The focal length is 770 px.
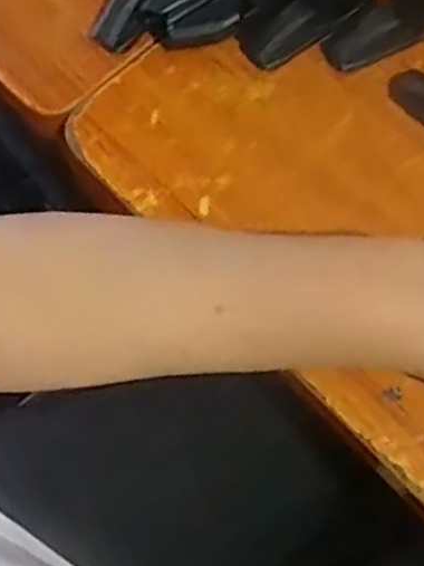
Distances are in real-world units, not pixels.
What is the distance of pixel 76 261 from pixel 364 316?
11.3cm

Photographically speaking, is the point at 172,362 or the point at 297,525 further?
the point at 297,525

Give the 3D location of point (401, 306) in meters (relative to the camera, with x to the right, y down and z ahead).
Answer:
(0.072, 0.009, 0.288)

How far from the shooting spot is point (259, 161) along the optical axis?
0.367 metres

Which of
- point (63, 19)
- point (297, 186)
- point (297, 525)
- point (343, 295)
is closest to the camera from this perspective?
point (343, 295)

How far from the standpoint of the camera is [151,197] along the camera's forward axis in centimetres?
36.2

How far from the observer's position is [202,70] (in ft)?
1.263

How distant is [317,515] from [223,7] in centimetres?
28.3

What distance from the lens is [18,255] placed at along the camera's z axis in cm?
30.4

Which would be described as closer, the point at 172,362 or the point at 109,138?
the point at 172,362

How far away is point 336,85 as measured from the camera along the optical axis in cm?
38.3

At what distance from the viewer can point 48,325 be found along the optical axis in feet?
0.976

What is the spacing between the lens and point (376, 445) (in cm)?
32.5

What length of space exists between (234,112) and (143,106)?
45 millimetres

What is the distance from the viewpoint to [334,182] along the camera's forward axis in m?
0.363

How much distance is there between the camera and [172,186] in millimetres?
362

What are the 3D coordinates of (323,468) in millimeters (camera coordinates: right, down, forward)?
(65, 108, 443)

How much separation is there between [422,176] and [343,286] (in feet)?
0.338

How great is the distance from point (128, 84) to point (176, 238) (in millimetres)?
115

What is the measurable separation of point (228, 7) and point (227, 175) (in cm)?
8.2

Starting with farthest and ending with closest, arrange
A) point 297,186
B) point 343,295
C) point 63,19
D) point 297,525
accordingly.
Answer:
1. point 297,525
2. point 63,19
3. point 297,186
4. point 343,295

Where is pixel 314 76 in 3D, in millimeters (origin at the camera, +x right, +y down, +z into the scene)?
(51, -103, 384)

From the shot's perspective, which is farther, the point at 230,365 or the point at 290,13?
the point at 290,13
